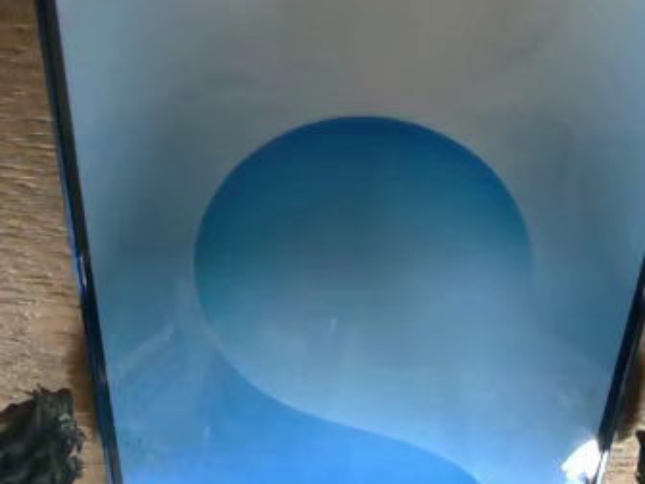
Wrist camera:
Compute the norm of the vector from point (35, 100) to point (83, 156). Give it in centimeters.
1.0 centimetres
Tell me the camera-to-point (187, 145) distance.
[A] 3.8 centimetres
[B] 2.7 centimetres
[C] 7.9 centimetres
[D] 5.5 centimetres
C
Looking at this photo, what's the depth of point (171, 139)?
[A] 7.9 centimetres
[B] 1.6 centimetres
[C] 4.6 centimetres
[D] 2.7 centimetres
A
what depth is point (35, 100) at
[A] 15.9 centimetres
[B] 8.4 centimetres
B
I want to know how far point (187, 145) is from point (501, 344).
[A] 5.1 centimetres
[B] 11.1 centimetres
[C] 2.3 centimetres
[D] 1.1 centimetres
A
